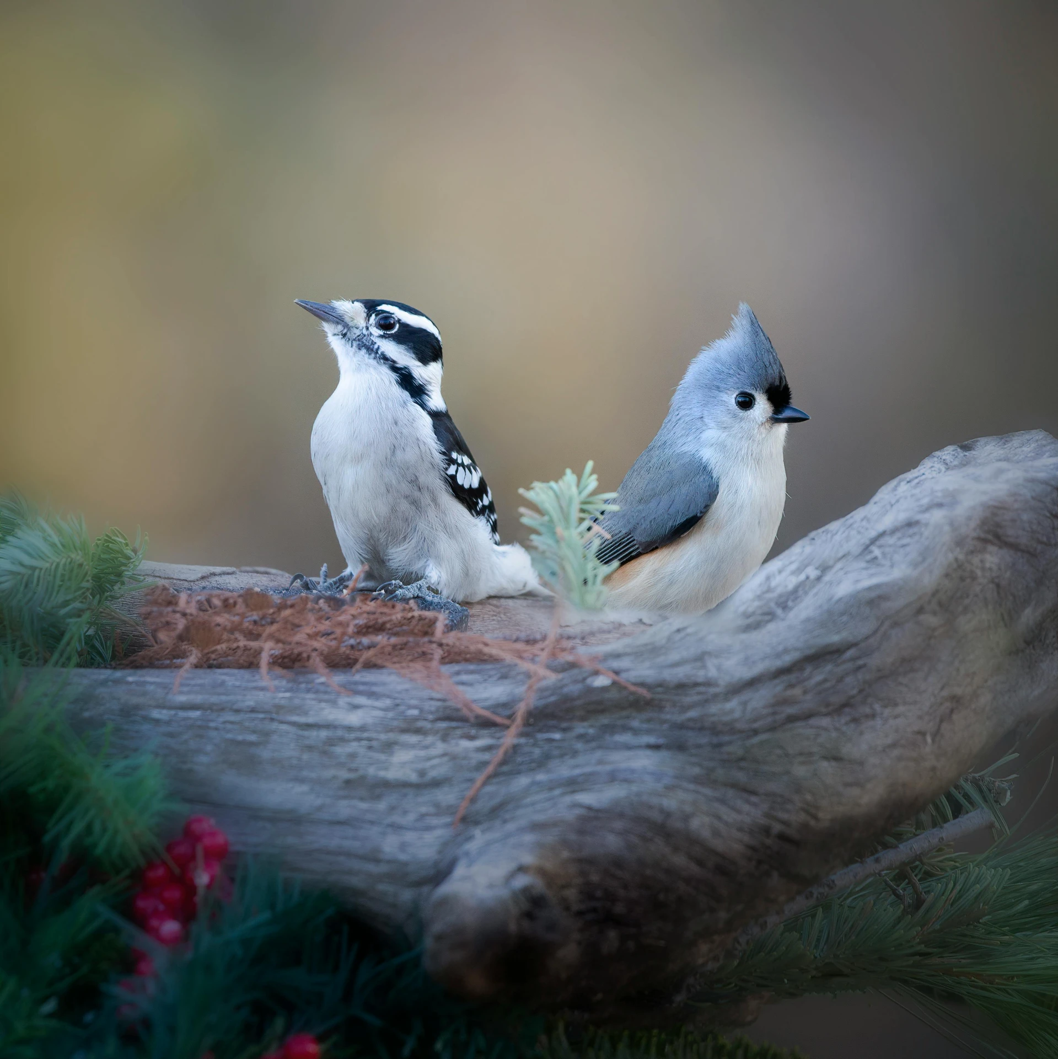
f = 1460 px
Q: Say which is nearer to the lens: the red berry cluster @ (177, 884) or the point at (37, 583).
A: red berry cluster @ (177, 884)
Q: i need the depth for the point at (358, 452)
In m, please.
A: 0.705
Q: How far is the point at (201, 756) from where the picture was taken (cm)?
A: 51.5
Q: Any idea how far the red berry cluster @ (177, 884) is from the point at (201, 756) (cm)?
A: 5.3
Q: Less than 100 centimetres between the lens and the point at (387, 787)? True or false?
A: True
